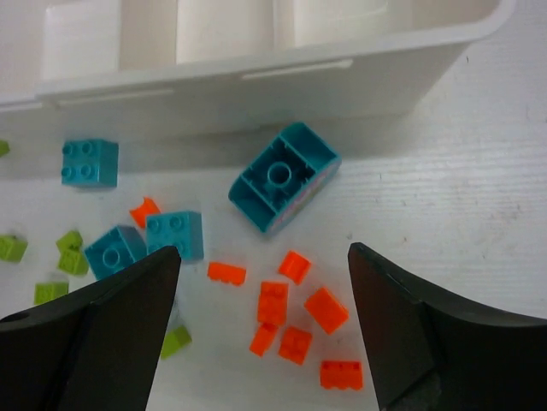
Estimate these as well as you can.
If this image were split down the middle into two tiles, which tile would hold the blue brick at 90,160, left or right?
left
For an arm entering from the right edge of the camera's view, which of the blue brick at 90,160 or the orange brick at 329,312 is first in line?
the orange brick
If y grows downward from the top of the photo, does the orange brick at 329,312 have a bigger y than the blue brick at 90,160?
yes
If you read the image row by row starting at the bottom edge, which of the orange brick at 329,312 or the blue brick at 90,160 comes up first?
the orange brick
